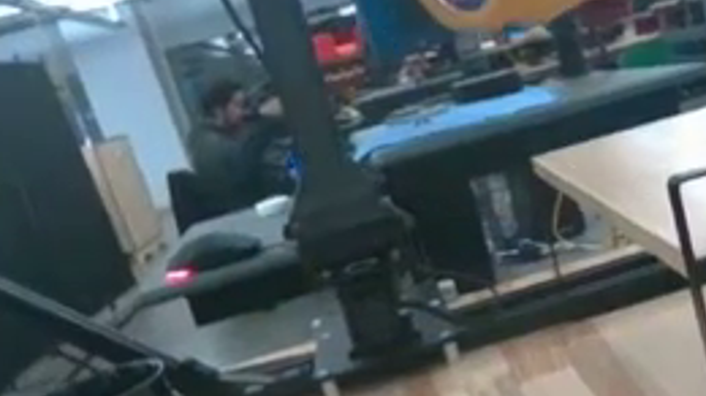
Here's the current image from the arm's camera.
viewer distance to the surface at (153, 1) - 4.6 m
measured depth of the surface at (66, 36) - 4.7 m
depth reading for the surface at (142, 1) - 4.6 m
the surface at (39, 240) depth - 4.3 m
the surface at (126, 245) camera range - 4.7 m
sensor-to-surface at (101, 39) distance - 4.7 m
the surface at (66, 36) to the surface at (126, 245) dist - 1.0 m
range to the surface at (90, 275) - 4.5 m
